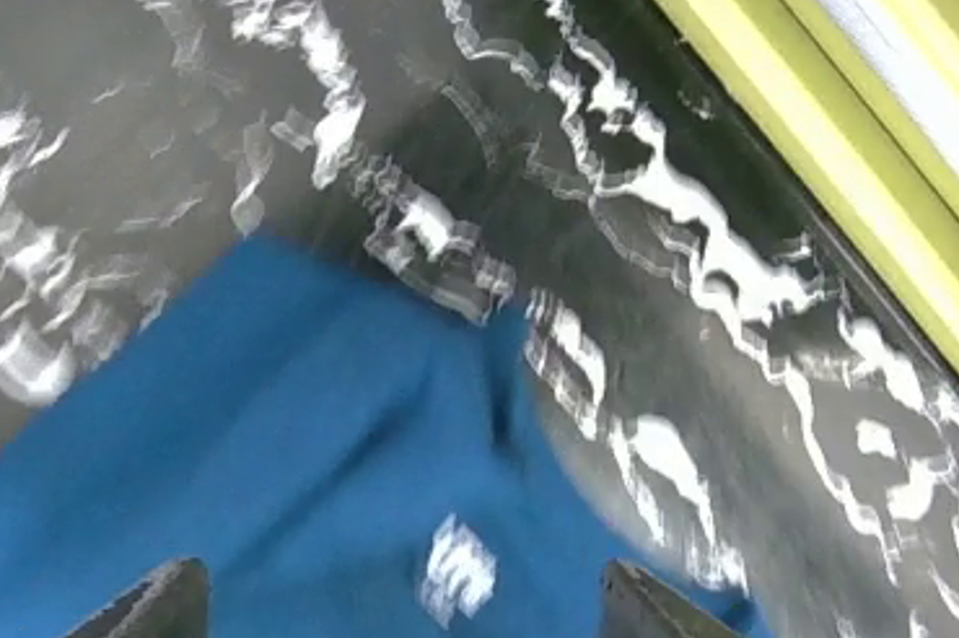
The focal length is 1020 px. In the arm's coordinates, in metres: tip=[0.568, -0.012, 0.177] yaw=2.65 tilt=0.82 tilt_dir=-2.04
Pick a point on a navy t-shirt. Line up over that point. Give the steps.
Navy t-shirt: pixel (309, 431)
Going straight down, the gripper lands at: (417, 489)
Offset right in the image ≈ -0.031 m
Offset up in the image ≈ 0.018 m
Image right, in the arm's axes = (cos(yaw), sin(yaw)) = (cos(2.65), sin(2.65)) = (-0.882, 0.472)
Image up, in the arm's axes = (-sin(yaw), cos(yaw)) = (-0.472, -0.882)
Move = offset right · image right + offset up · image up = -0.031 · (-0.882, 0.472) + 0.018 · (-0.472, -0.882) = (0.019, -0.031) m
Target = tip + move = (0.568, -0.012) + (0.019, -0.031) = (0.587, -0.043) m
Length of the move = √(0.019² + (-0.031)²) = 0.036 m
Lined up already (within 0.02 m)? 0.036 ≥ 0.02, so no
